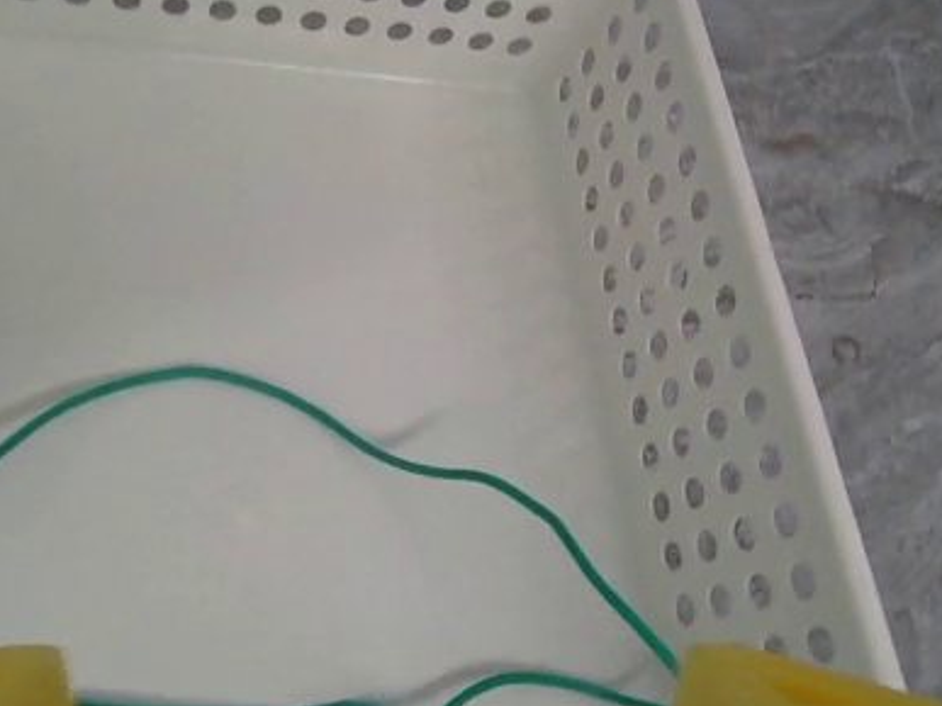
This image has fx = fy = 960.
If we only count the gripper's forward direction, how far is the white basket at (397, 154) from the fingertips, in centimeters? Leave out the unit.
24.7
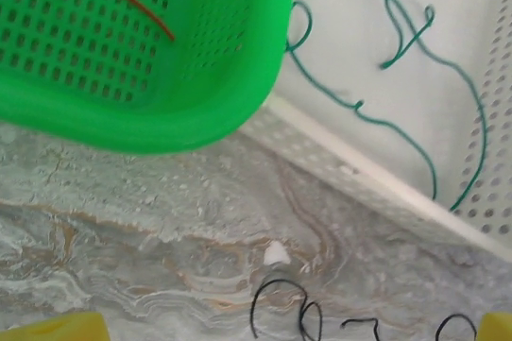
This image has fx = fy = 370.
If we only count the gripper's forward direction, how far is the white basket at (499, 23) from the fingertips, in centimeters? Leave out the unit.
37.8
